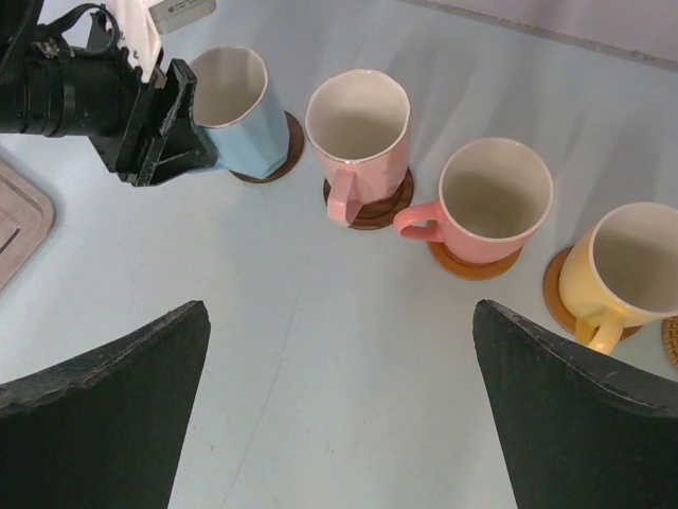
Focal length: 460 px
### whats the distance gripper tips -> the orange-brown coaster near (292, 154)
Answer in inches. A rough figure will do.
14 inches

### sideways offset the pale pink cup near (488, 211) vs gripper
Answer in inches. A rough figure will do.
5 inches right

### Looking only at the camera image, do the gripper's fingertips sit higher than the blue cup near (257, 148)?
no

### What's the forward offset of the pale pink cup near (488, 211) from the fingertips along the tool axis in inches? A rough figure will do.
9 inches

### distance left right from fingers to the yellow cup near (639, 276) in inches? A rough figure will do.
9 inches right

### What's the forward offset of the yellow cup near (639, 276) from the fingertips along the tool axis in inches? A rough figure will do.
5 inches

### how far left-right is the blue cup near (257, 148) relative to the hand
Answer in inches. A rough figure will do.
3 inches left

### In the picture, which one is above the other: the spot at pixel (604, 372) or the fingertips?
the fingertips

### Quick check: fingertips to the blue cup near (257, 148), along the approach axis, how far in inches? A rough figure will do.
10 inches

